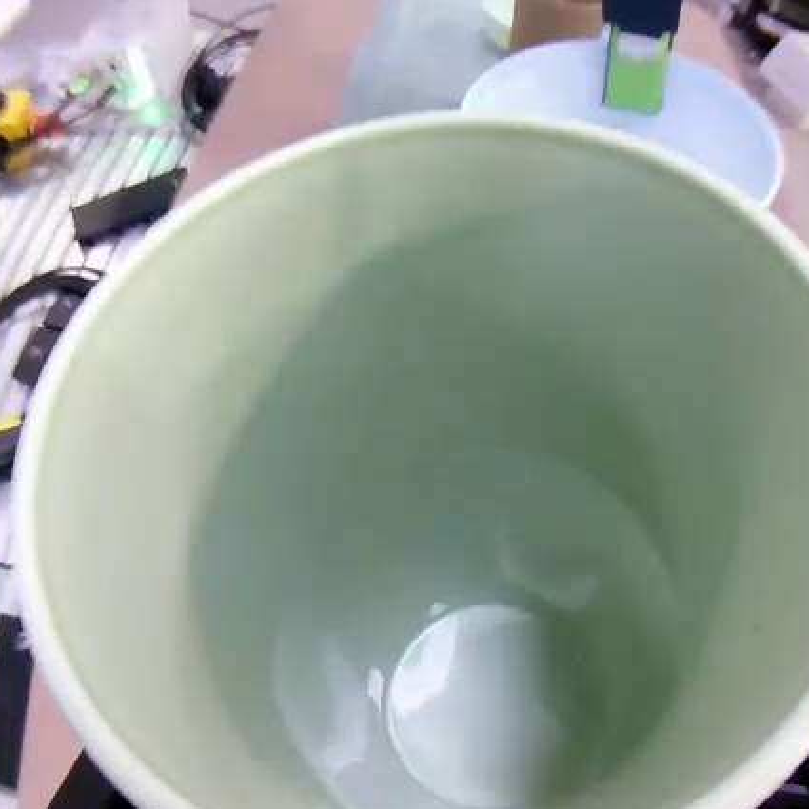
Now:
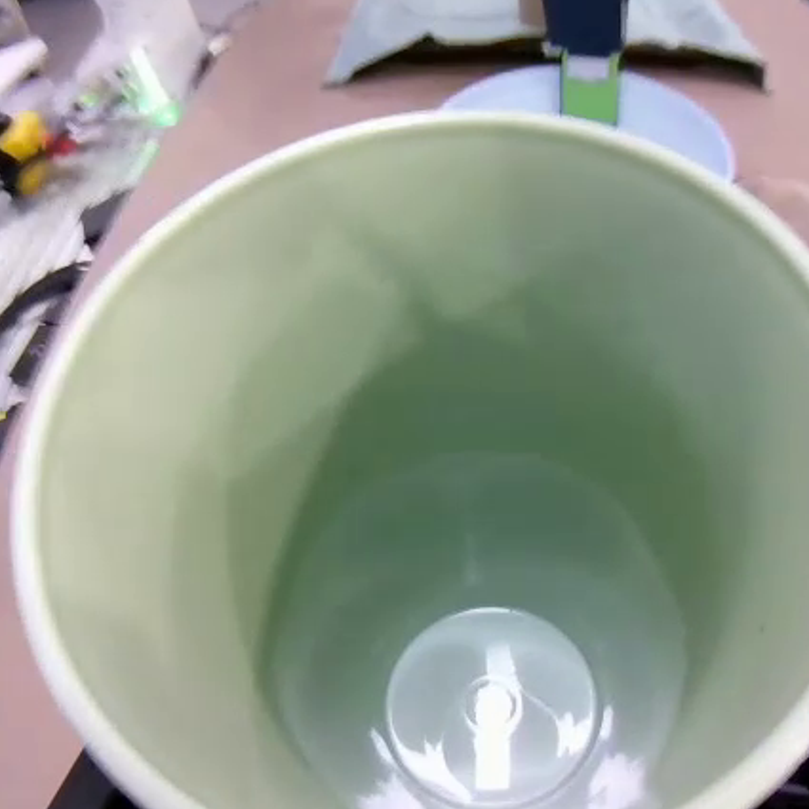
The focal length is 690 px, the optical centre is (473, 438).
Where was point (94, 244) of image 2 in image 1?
[87, 246]
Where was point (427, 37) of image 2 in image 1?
hidden
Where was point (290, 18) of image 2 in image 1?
[290, 60]
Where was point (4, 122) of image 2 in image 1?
out of view
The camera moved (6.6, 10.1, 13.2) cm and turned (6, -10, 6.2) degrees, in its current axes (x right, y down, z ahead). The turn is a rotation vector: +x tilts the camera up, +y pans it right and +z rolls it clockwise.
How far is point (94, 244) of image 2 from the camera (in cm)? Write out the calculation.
In image 1: (87, 246)
Lens distortion: too large to triangulate
Depth by eye ≈ 62.5 cm
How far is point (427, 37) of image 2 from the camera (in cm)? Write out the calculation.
In image 1: hidden, so can't triangulate
Depth by eye ≈ 46.1 cm
